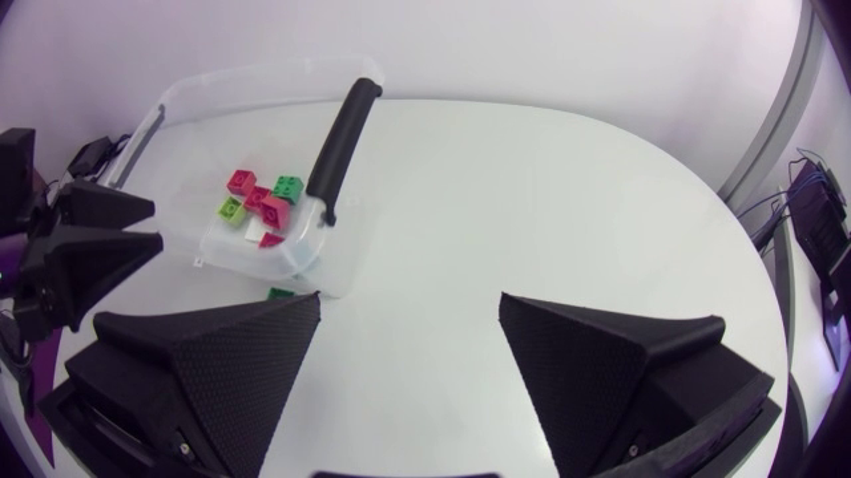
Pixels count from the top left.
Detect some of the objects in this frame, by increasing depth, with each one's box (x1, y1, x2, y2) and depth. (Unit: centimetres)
red toy brick: [227, 170, 257, 197], 35.5 cm
lime green toy brick: [218, 197, 247, 227], 36.2 cm
red toy brick: [243, 186, 271, 214], 37.0 cm

